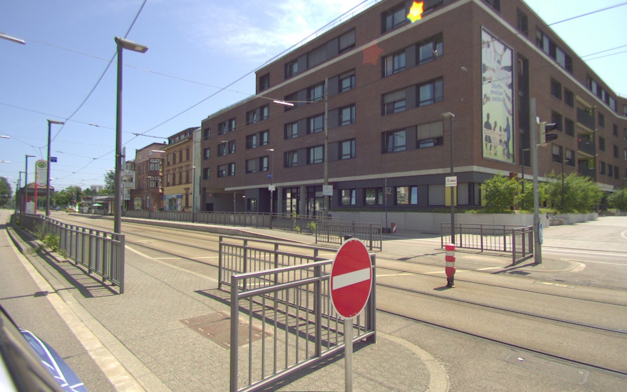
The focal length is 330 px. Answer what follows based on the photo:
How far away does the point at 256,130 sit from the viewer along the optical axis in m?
38.3

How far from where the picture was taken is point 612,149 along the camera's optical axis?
42.8 meters

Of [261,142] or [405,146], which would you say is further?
[261,142]

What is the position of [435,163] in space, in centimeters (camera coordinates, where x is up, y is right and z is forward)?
(207, 853, 2196)

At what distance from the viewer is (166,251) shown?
11.9m

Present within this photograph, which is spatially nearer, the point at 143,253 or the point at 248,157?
the point at 143,253

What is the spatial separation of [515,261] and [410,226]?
13370mm

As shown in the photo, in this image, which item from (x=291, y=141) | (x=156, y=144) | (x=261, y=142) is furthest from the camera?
(x=156, y=144)

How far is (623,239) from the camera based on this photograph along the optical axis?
1538 centimetres

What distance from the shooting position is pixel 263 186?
37.1 metres

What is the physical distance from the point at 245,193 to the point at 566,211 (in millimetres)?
36730

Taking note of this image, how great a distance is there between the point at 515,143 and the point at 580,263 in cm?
1775

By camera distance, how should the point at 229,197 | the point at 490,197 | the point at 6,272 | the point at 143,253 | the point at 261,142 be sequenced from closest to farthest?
the point at 6,272
the point at 143,253
the point at 490,197
the point at 261,142
the point at 229,197

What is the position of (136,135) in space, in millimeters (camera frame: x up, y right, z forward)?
(2983, -8940, 16917)

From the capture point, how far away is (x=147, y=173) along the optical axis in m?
70.1

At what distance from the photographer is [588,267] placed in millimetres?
8425

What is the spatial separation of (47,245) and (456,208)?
68.0 ft

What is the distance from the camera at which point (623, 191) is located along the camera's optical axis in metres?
39.7

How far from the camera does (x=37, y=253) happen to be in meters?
9.77

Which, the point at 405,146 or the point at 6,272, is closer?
the point at 6,272

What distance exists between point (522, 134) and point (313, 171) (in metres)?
17.4

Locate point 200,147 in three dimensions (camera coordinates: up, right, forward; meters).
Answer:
(7.25, -17.02, 51.03)

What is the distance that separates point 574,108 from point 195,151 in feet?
161
